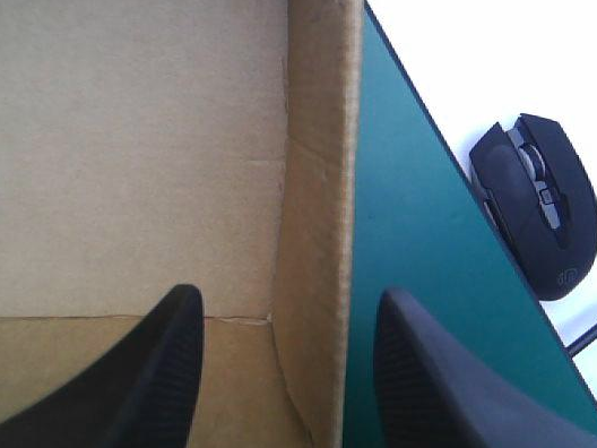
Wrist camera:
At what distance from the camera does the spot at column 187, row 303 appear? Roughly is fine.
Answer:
11 centimeters
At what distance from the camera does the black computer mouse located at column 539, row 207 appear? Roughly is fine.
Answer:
29 centimeters
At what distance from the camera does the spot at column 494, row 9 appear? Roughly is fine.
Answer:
29 centimeters
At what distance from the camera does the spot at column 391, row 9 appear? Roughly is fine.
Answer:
28 centimeters
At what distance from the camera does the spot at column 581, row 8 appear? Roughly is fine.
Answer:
30 centimeters
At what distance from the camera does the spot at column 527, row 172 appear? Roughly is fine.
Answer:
29 centimeters
